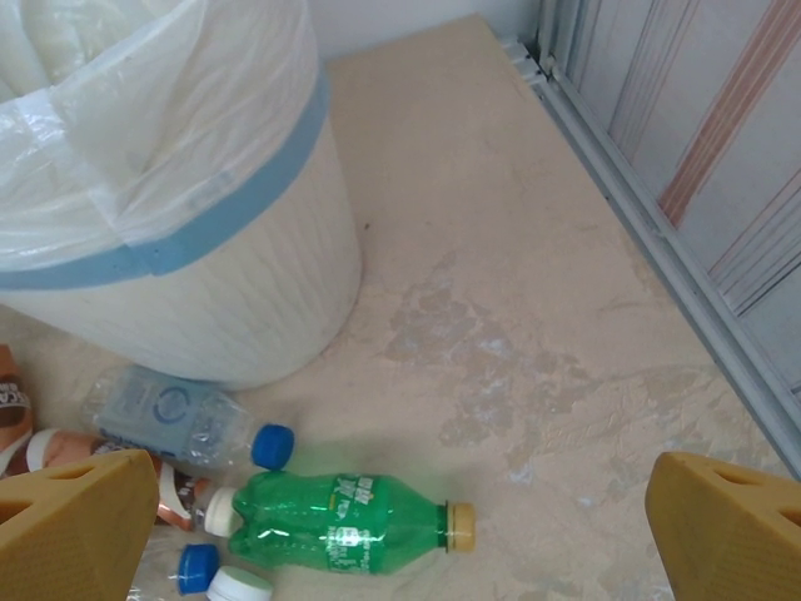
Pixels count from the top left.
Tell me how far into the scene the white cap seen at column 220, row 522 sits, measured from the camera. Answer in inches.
13.6 in
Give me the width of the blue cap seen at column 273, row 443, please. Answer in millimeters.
30 mm
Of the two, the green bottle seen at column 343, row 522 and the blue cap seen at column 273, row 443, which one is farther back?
The blue cap
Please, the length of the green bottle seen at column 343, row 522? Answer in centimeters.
15.3 cm
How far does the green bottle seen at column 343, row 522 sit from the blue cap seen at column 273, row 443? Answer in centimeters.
8.1 cm
